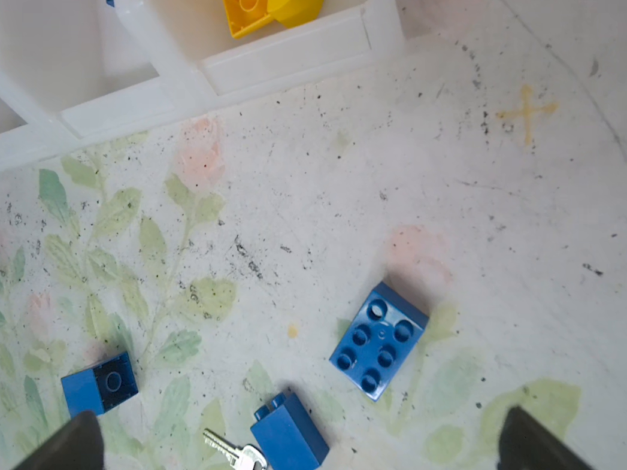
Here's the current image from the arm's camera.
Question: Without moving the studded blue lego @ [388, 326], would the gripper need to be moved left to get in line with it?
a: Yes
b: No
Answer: b

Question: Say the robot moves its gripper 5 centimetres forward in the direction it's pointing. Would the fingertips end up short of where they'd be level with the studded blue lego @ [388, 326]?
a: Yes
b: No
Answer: a

